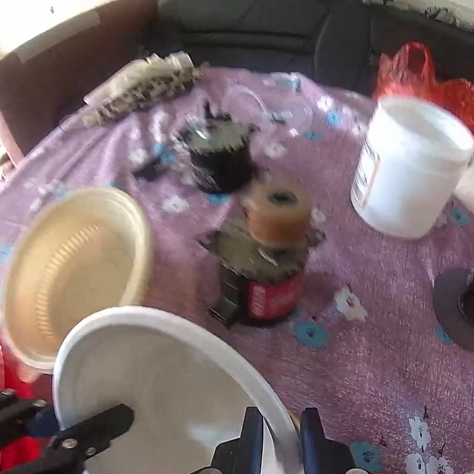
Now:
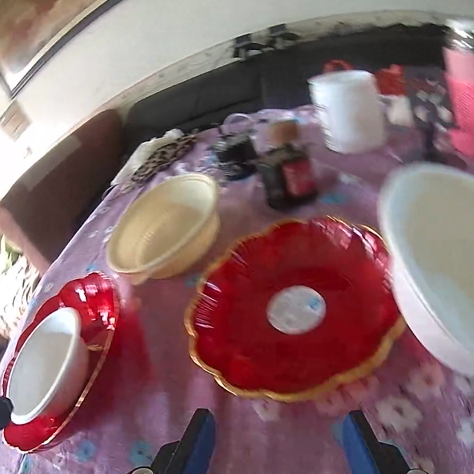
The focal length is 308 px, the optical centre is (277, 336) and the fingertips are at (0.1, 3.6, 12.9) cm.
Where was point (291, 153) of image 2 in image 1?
[270, 269]
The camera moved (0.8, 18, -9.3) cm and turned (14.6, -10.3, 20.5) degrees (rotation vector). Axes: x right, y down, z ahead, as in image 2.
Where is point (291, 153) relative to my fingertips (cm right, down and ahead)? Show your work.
Same point in image 1: (270, 269)
Lens distortion: too large to triangulate
Depth by eye: about 26.5 cm
Right of the camera: about 1.4 cm
Down from the camera: about -18.0 cm
Offset = (right, down, depth) - fingertips = (1.4, -18.0, 26.5) - (0.1, 3.6, 12.9) = (1.3, -21.6, 13.6) cm
Would the fingertips close on that exact spot? no
